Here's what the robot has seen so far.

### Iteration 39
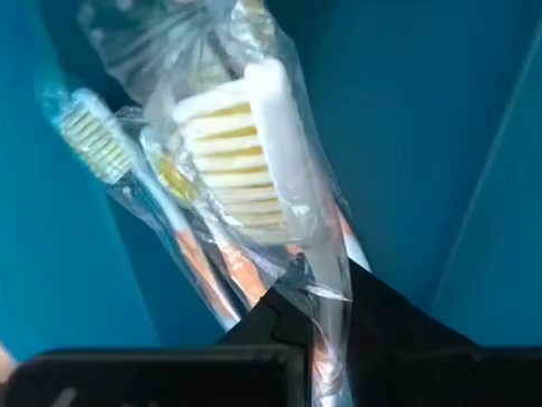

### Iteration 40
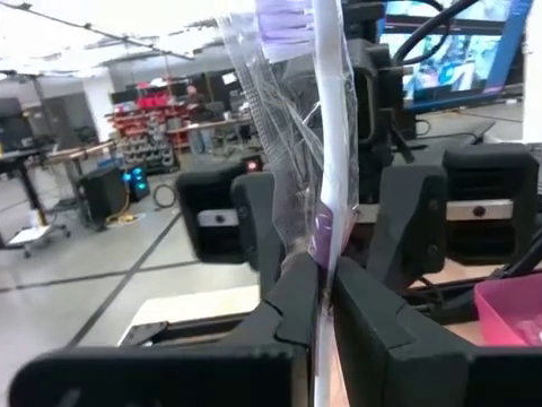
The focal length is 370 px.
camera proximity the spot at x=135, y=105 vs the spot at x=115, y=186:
the spot at x=115, y=186
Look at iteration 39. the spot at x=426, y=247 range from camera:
185 millimeters
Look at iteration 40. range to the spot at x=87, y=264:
3187 millimeters
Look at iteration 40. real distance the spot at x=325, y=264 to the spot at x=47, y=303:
3053 millimeters
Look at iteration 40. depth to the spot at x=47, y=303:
2622 millimeters
